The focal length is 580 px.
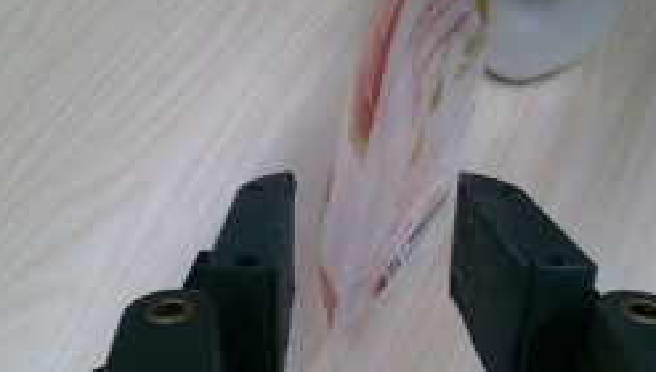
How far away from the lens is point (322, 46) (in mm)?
317

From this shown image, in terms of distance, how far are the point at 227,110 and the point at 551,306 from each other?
0.23 metres

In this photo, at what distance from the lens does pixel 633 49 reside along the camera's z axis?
32.4 centimetres

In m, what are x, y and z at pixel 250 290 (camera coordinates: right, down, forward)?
(-0.011, 0.014, 0.079)

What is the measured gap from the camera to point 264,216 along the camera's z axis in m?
0.10

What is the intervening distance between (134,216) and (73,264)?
0.03m

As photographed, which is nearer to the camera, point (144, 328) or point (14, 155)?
point (144, 328)

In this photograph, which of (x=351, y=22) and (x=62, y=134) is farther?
(x=351, y=22)

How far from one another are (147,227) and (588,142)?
0.22m

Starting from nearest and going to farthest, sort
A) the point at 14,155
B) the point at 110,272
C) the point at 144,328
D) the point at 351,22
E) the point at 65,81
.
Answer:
the point at 144,328 → the point at 110,272 → the point at 14,155 → the point at 65,81 → the point at 351,22

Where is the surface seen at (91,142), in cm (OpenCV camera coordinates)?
(-11.3, -2.1, 27.8)

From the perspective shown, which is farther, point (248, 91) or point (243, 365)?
point (248, 91)

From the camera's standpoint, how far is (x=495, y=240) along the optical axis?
8.9 centimetres

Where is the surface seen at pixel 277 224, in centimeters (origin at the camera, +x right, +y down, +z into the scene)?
(-0.8, 0.6, 9.3)

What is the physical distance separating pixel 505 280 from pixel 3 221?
0.24 m

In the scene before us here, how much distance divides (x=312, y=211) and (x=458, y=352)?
8.8cm

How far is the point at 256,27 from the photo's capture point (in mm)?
324

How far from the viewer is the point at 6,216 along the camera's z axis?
0.26m

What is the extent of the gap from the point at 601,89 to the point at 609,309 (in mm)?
268

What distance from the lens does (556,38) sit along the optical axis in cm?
29.0

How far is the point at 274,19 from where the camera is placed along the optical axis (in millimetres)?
328

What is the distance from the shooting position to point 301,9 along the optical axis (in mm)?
333

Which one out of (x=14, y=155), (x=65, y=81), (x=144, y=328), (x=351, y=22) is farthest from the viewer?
(x=351, y=22)
